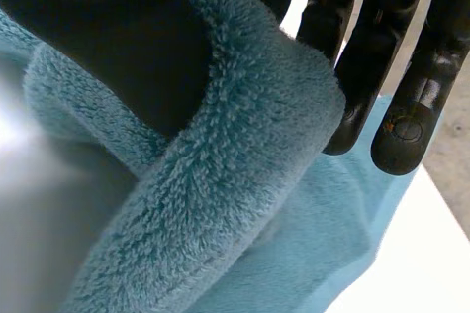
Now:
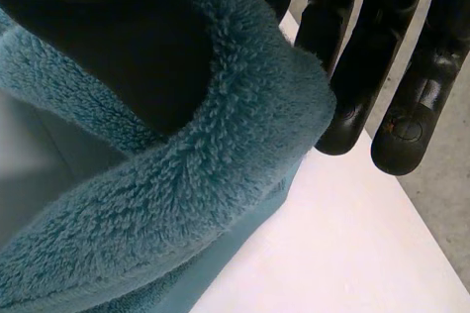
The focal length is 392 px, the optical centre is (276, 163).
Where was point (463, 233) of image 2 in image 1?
out of view
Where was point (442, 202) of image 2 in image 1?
out of view
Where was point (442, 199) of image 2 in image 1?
out of view
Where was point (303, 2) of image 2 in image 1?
hidden
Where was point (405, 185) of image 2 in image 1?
out of view
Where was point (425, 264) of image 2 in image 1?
out of view
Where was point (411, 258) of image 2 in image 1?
out of view
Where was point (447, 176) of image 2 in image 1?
out of view
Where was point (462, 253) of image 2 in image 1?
out of view
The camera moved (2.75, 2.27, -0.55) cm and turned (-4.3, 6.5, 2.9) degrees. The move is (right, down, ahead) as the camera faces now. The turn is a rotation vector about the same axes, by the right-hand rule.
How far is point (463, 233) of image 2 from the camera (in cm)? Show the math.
Same point in image 1: out of view, so can't triangulate
Depth ≈ 63.7 cm
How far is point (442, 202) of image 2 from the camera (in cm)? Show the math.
Same point in image 1: out of view, so can't triangulate
Depth ≈ 64.1 cm
